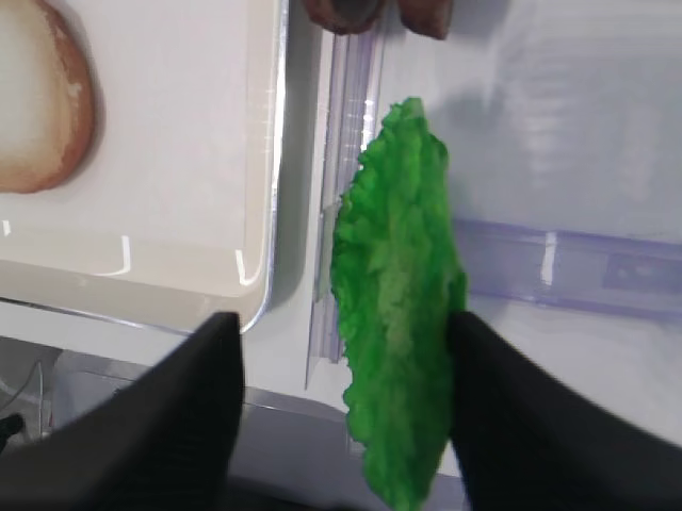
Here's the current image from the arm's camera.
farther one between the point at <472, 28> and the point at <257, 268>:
The point at <257, 268>
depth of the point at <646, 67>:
0.197 meters
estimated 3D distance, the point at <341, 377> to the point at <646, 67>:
0.185 meters
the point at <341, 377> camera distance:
0.256 meters
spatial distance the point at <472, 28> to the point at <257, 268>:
0.141 meters
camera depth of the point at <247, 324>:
0.232 meters
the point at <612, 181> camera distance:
0.209 meters
